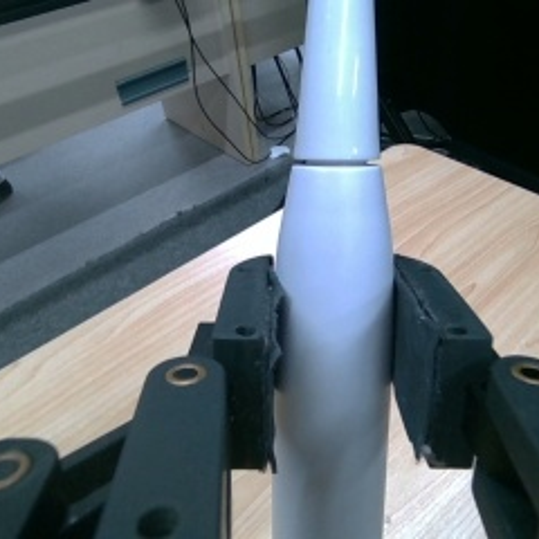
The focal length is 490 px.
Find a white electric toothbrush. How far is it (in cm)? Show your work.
Pixel: (335, 245)
Endpoints: (277, 268), (391, 270)
Size in the image = sqrt((391 - 277)^2 + (270 - 268)^2) = 114 px
True size: about 2.2 cm
Distance = focal length * true size / size in the image = 490 * 2.2 / 114 = 9.5 cm
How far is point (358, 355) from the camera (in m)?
0.092
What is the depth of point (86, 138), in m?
1.892
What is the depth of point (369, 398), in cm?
9.4
